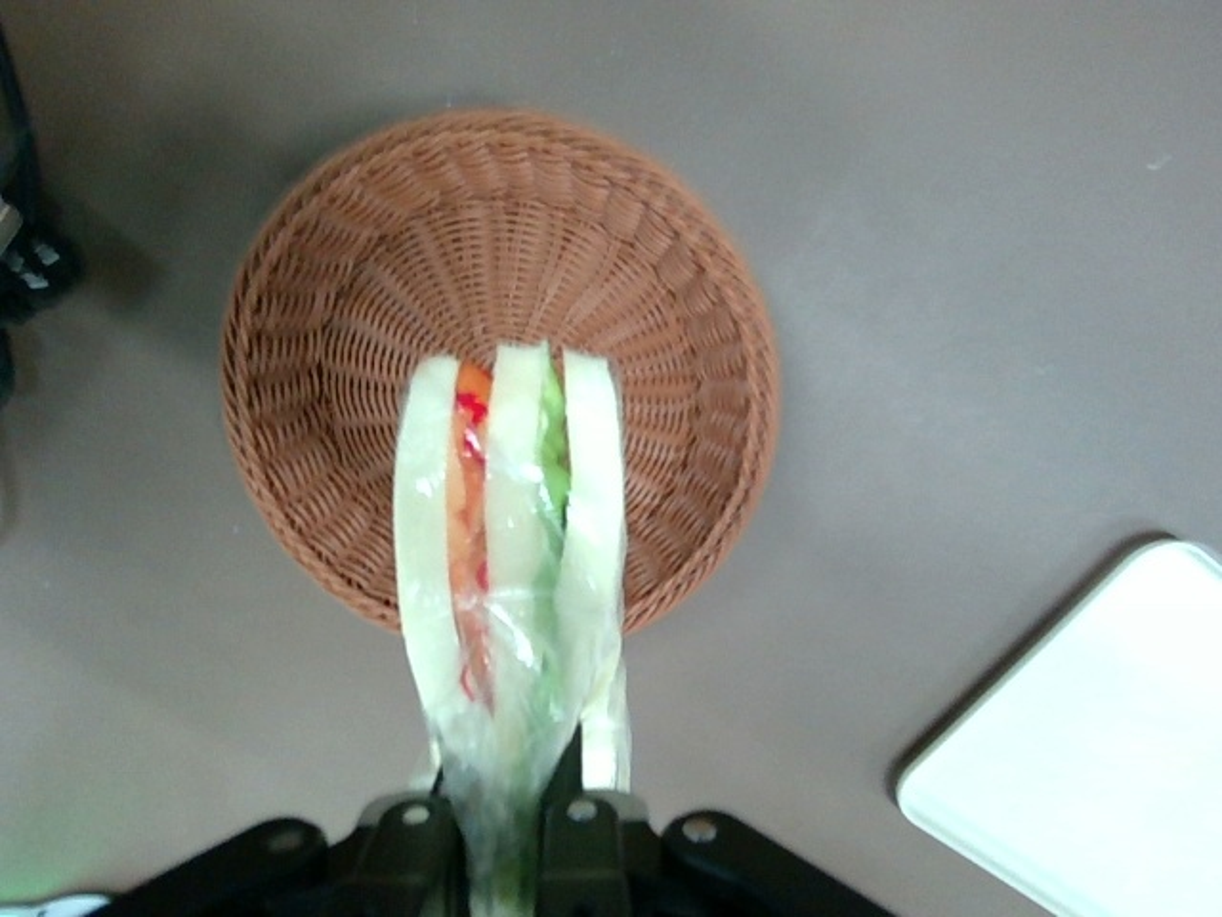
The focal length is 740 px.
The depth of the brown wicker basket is 40.0 centimeters.
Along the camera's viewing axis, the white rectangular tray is 52.6 centimeters out.
